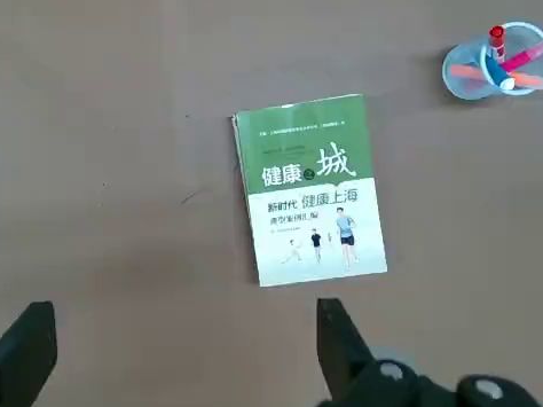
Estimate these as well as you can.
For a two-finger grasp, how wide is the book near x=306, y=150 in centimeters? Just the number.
17.3
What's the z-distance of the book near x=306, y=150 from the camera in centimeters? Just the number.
59.8
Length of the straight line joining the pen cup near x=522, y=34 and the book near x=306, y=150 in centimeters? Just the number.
31.2
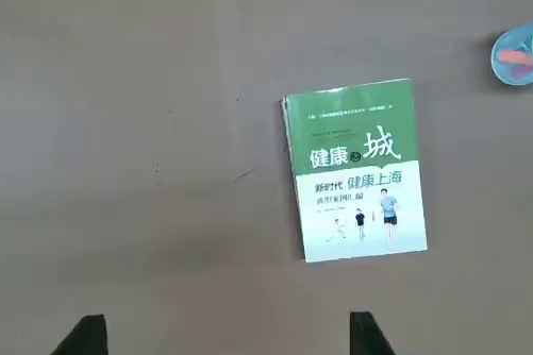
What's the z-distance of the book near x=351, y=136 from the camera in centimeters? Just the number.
57.1
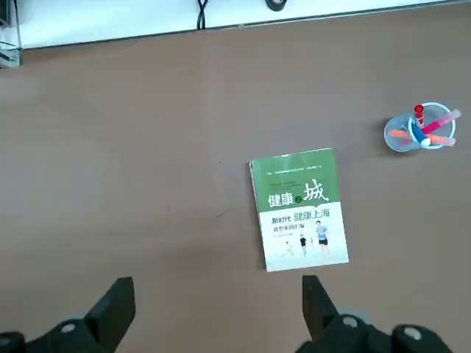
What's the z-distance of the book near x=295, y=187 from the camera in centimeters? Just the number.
59.8
